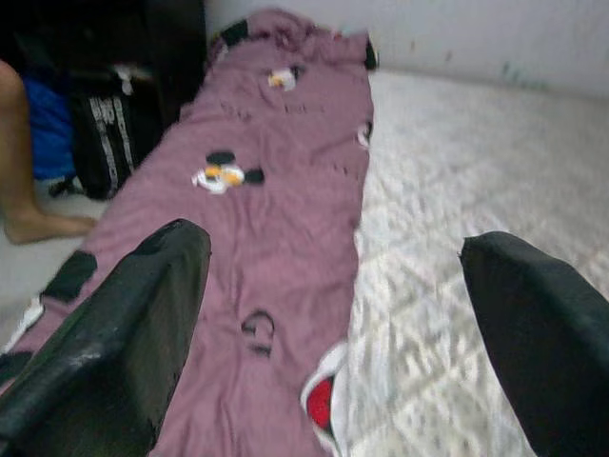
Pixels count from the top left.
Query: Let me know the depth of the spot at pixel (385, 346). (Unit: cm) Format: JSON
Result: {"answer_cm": 48.8}
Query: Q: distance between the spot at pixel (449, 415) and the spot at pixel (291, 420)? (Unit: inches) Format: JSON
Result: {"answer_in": 7.7}
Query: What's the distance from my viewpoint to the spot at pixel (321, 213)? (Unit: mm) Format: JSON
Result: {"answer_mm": 622}
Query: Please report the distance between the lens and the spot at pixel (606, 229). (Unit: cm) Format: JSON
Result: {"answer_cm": 70.5}
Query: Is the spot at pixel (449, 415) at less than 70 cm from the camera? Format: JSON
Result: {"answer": true}
